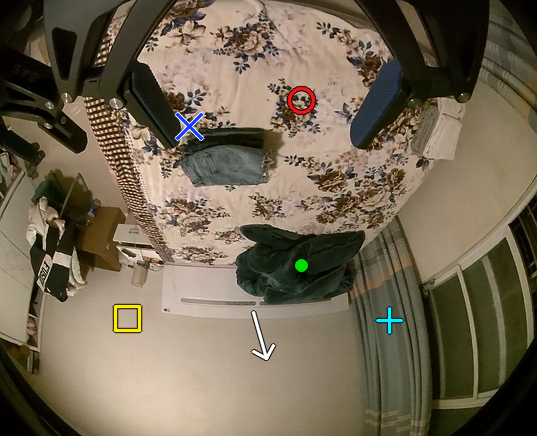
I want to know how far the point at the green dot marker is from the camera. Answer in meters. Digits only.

1.28

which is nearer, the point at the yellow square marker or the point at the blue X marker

point at the blue X marker

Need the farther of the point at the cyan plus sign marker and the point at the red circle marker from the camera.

point at the cyan plus sign marker

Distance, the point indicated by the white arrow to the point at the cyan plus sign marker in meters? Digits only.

1.08

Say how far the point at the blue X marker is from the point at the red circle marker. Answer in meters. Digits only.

0.43

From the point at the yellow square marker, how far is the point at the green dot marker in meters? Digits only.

1.74

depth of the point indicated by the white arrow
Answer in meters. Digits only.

1.46

